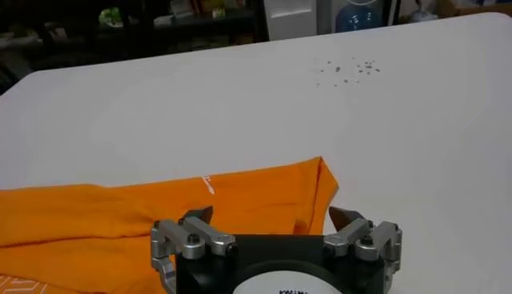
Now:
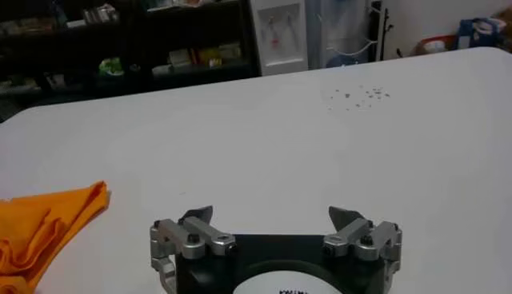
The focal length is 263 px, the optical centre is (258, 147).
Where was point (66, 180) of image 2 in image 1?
[75, 150]
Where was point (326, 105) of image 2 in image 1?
[317, 79]
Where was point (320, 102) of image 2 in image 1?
[311, 76]
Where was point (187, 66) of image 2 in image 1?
[190, 17]
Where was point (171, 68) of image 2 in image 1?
[173, 19]
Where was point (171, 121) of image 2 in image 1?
[167, 91]
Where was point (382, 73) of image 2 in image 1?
[379, 43]
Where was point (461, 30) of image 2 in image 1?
out of view
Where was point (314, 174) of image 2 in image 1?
[294, 153]
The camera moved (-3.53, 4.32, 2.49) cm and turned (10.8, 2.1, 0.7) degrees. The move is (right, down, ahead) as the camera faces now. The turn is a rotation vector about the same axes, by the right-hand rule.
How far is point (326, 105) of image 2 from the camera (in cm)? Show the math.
Match in image 1: (317, 79)
Lens distortion: small
Corrected for the turn = (317, 79) rotated by (-10.8, -2.1, -0.7) degrees = (305, 130)
Disparity in y = 130 - 105 = 25 px
Pixels from centre = 130 - 147 = -17 px
Depth = (focal length · move down - pixels from centre · move ahead) / disparity = (263 · 4.32 - (-17) · 2.49) / 25 = (1136.16 - (-42.33)) / 25 = 1178.49 / 25 = 47.1 cm
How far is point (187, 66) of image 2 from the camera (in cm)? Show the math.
Match in image 1: (190, 17)
Lens distortion: small
Corrected for the turn = (190, 17) rotated by (-10.8, -2.1, -0.7) degrees = (184, 74)
Disparity in y = 74 - 66 = 8 px, too small to triangulate
Depth by eye ≈ 188.5 cm
